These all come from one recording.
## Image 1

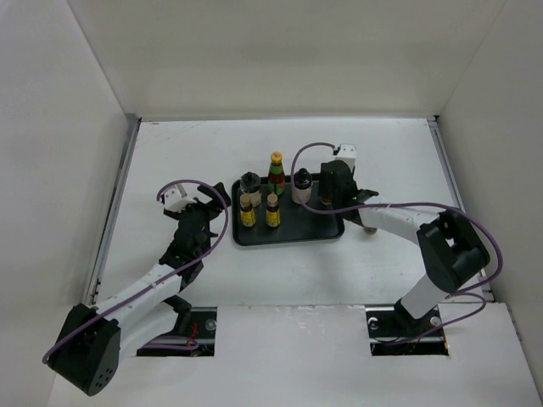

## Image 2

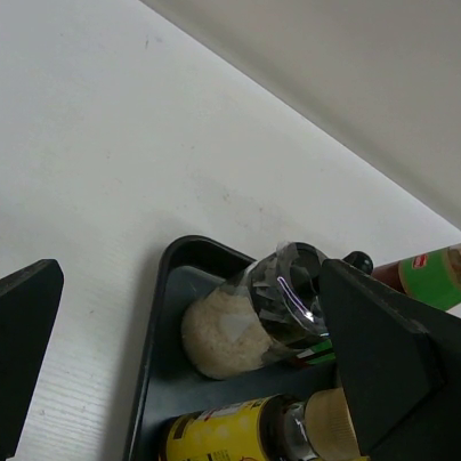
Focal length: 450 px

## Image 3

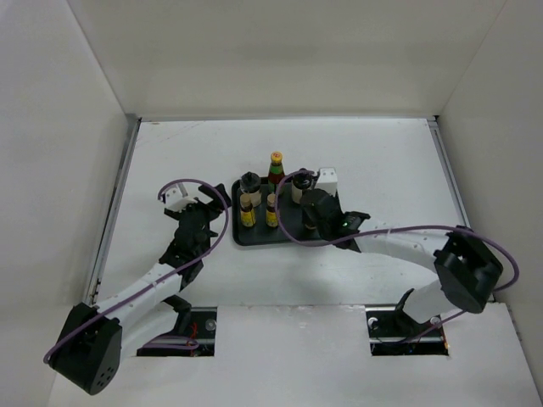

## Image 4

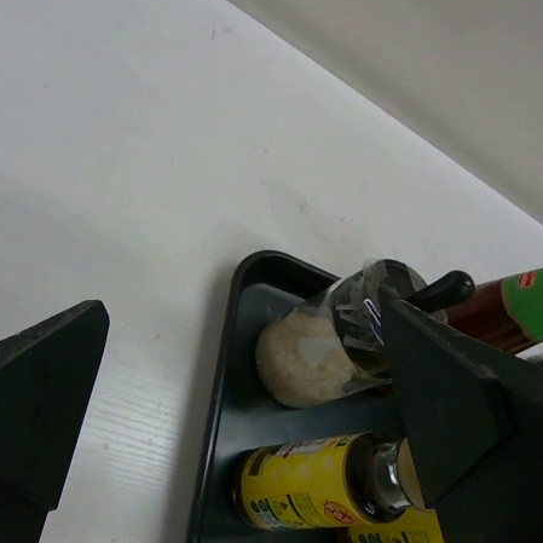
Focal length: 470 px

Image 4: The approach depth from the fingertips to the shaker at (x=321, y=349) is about 5 centimetres.
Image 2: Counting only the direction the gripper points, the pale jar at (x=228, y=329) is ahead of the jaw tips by 4 centimetres.
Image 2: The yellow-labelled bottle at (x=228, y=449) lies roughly 12 centimetres from the fingertips.
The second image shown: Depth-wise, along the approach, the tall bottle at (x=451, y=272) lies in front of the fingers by 6 centimetres.
